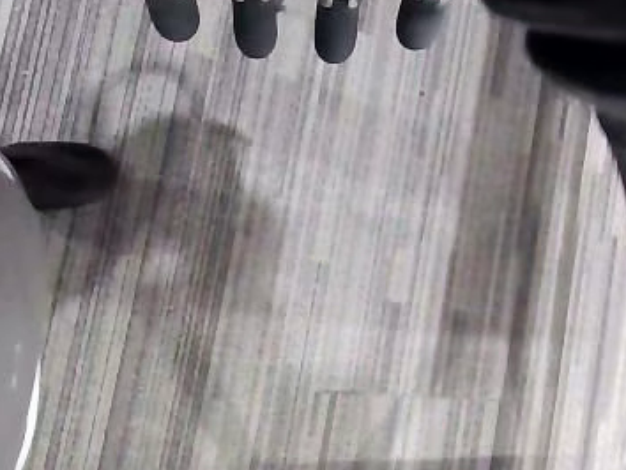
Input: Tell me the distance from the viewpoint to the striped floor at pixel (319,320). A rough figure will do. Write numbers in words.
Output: sixty-eight centimetres
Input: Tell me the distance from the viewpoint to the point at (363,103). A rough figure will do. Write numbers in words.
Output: sixty-seven centimetres
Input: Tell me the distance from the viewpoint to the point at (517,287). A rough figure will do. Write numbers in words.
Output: seventy-nine centimetres
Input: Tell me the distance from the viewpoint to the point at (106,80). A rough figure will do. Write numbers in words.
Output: fifty-six centimetres
